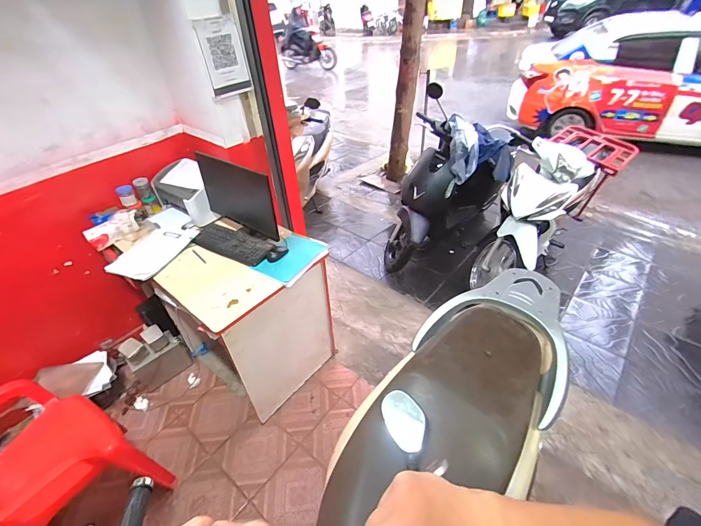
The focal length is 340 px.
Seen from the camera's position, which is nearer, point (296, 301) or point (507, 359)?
point (507, 359)

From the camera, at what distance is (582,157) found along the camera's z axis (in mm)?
1889

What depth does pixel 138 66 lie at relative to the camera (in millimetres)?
1498

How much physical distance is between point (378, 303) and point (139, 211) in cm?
142.5

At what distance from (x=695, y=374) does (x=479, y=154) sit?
1724 millimetres

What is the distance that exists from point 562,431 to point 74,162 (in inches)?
97.33

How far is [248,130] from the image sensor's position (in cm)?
165.5

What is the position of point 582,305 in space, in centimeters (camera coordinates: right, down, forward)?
(154.2, 28.0, 226.2)

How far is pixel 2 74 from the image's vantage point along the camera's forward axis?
121.3 cm

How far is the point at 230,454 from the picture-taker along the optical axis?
1527mm

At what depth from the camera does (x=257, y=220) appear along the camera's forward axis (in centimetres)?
143.9

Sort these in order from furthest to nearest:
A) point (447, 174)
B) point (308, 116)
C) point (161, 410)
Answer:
point (308, 116), point (447, 174), point (161, 410)

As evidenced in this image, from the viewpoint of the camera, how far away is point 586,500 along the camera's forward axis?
1346mm

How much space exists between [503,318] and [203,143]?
1.576m

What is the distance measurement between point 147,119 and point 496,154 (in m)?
2.047

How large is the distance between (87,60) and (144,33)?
25.5 centimetres

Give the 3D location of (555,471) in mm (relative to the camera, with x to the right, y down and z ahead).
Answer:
(852, 862, 1409)

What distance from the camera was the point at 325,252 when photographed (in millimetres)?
1458

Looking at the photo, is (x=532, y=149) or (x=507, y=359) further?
(x=532, y=149)

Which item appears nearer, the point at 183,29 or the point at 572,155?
the point at 183,29

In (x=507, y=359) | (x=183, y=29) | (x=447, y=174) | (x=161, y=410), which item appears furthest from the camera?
(x=447, y=174)

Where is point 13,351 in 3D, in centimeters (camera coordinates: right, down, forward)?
(-153.0, 40.4, 154.3)

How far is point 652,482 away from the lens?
1425 millimetres
